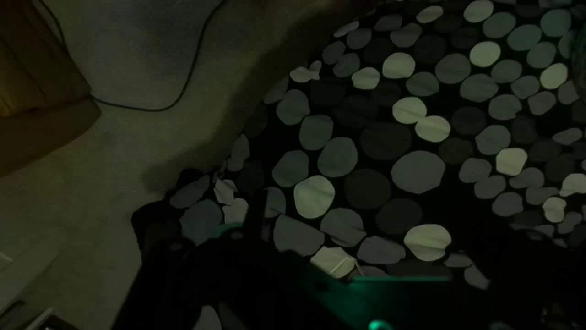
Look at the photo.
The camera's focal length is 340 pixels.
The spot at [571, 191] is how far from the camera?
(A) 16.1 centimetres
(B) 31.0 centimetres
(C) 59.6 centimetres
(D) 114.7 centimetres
C
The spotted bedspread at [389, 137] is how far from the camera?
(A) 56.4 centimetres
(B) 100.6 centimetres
A
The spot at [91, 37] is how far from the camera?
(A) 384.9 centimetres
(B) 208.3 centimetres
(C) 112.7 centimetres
C
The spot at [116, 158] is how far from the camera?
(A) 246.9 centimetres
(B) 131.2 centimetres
B
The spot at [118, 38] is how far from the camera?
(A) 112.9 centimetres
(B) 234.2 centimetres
A
